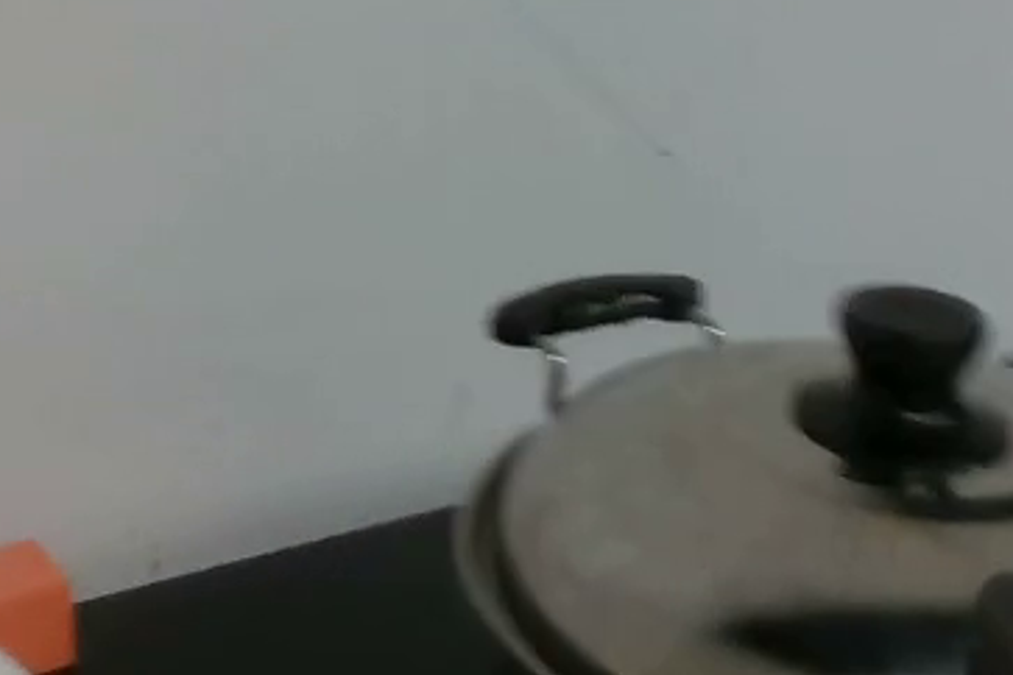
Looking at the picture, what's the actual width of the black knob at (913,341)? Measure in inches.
Roughly 1.2 inches.
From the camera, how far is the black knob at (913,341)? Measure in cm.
The black knob at (913,341) sits about 41.4 centimeters away.
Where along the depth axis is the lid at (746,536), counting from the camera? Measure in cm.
That's 39.6 centimeters.
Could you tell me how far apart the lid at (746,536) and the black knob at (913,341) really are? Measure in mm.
Looks like 66 millimeters.
